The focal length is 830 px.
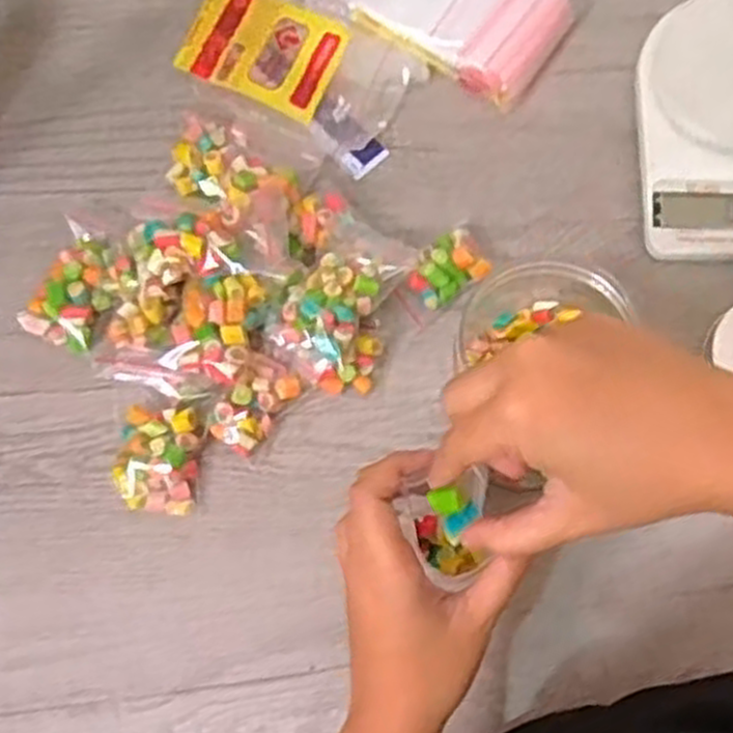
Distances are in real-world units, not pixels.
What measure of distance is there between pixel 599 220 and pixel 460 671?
12.85 inches

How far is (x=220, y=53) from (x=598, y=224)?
0.881 ft

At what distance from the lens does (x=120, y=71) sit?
0.60m

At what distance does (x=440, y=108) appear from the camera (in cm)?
57.4

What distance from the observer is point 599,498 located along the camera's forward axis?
0.26 meters

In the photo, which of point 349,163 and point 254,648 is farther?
point 349,163

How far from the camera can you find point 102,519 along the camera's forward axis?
0.49 metres

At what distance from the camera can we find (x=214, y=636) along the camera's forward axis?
46.3cm

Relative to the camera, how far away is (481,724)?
0.43m

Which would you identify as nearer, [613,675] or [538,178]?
[613,675]

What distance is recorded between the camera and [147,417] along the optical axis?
1.623 feet

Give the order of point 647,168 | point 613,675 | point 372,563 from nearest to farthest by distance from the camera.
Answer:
point 372,563 < point 613,675 < point 647,168

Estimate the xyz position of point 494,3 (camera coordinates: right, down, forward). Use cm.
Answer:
(8.7, -23.6, 57.9)

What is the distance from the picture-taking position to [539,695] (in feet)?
1.42

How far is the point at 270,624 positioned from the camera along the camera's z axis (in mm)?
466

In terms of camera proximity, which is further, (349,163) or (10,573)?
(349,163)

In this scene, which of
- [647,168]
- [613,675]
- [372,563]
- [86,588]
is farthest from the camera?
[647,168]

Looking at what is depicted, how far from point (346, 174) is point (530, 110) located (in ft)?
0.43

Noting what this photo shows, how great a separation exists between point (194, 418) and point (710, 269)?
0.33m

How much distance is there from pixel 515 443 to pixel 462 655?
0.12 m

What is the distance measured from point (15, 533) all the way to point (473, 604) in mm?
288

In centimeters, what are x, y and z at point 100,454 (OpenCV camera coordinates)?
(-15.5, 5.4, 50.9)

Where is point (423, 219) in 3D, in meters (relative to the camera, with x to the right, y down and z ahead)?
(0.038, -0.092, 0.549)
